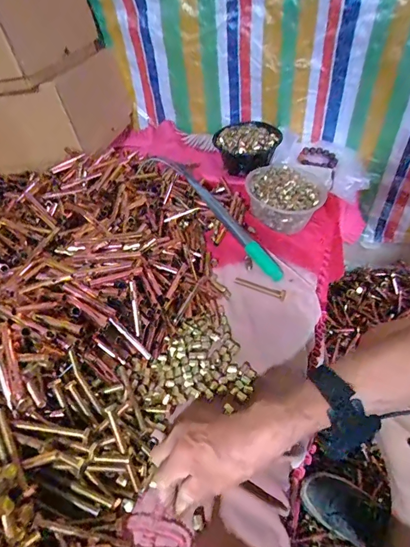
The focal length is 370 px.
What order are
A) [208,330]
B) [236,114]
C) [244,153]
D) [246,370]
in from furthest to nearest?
1. [236,114]
2. [244,153]
3. [208,330]
4. [246,370]

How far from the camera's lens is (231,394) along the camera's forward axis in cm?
50.7

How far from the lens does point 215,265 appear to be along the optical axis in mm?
708

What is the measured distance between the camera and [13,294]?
0.532m

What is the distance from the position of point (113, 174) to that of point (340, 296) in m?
0.722

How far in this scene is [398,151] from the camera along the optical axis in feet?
2.963

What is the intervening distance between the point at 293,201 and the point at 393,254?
0.637 meters

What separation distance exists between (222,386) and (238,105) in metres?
0.733

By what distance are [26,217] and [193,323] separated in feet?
1.266

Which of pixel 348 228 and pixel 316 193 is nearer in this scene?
pixel 316 193

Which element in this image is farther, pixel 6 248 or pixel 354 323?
pixel 354 323

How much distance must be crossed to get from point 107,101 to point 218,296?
2.420 feet

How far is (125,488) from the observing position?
1.399ft

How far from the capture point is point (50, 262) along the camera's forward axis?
0.565 meters

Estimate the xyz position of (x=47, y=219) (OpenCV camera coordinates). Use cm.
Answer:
(-30.2, -10.3, 70.7)

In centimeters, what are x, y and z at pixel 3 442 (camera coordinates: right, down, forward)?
(-22.2, 18.6, 40.5)

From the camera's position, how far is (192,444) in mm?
371

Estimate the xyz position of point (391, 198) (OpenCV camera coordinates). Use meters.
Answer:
(0.555, -0.224, 1.096)

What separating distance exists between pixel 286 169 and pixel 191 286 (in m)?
0.368

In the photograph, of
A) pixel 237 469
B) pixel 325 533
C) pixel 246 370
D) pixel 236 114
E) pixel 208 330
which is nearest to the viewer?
pixel 237 469

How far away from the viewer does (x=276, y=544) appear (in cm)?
39.5

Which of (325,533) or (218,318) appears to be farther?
(325,533)

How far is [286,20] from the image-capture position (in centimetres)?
79.0
